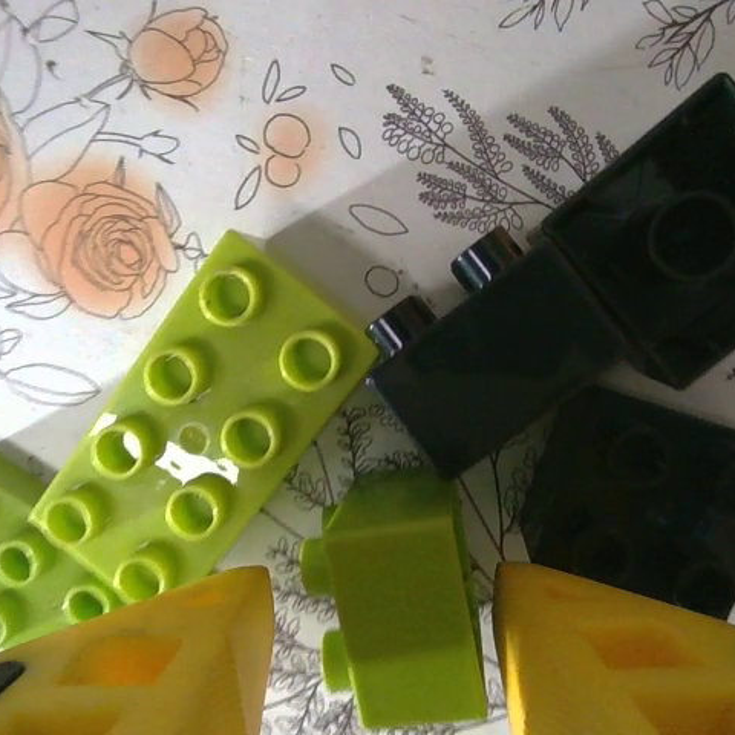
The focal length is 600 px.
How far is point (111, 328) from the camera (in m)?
0.119
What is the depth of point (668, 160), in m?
0.082
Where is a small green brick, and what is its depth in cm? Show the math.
Pixel: (251, 363)
Edge pixels: (127, 373), (275, 488)
Apparent span = √((275 − 127)² + (488 − 373)²) = 187 px
True span ≈ 3.1 cm
Distance = focal length × true span ÷ apparent span = 600 × 3.1 ÷ 187 = 9.9 cm
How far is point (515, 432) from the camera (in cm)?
8.1
